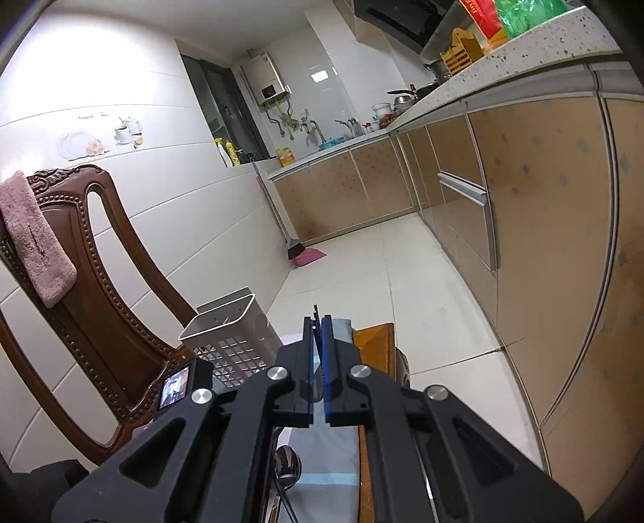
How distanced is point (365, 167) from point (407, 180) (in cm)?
39.0

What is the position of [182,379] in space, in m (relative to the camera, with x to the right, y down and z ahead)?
(-0.166, 0.143, 0.243)

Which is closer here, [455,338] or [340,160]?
[455,338]

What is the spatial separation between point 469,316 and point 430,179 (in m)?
0.660

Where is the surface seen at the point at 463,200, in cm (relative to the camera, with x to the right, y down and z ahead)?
(45.5, -19.2, 66.7)

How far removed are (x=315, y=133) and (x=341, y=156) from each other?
63.5cm

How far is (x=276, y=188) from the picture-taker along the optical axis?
2.256 meters

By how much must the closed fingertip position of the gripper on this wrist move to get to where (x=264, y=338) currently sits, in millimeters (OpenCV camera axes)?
(-81, 77, 219)

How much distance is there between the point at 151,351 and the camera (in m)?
0.386

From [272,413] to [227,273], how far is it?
4.440 feet

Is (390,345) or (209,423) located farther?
(390,345)

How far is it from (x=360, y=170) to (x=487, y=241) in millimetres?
1665

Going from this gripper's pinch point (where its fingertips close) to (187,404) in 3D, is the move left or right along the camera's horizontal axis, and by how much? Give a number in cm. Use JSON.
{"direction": "left", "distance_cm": 4.2}

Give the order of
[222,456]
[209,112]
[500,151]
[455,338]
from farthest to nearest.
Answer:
[209,112] > [455,338] > [500,151] > [222,456]

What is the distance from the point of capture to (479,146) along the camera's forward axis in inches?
17.31

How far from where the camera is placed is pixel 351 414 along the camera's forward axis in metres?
0.067

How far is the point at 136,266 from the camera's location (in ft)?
1.452

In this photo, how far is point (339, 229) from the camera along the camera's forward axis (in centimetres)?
235.1

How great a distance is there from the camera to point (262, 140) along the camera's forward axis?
2526 mm

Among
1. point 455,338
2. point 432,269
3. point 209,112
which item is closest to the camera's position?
point 455,338

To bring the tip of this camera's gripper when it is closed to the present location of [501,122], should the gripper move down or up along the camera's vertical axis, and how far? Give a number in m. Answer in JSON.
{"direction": "up", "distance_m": 0.288}

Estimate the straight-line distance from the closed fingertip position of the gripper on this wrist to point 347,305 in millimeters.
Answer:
1213

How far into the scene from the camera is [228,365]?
0.356m

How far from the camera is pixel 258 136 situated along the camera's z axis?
246.8 cm

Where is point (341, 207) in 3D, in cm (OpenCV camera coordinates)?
(21.2, -49.2, 224.4)

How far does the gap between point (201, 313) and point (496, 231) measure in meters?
0.697

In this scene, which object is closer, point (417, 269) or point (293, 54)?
point (417, 269)
